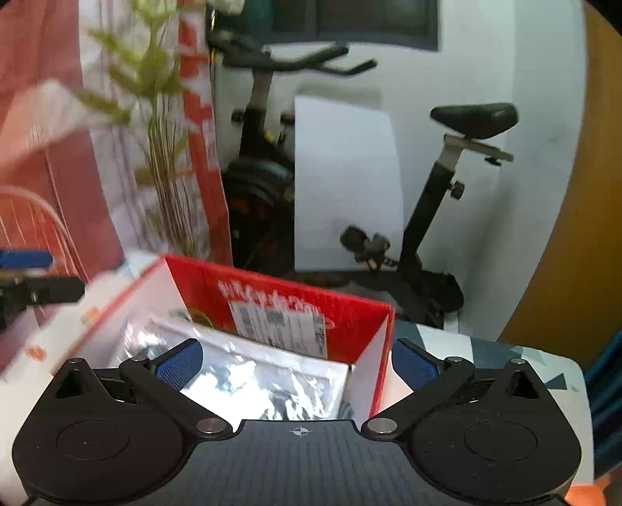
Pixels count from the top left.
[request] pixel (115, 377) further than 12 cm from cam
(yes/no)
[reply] No.
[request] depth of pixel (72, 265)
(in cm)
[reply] Approx. 48.0 cm.
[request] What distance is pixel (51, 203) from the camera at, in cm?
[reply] Approx. 39.4 cm.
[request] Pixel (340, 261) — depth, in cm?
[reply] Approx. 88.3 cm.
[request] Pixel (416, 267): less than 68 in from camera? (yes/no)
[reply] Yes.
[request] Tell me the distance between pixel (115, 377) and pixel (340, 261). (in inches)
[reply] Approx. 32.8 in.
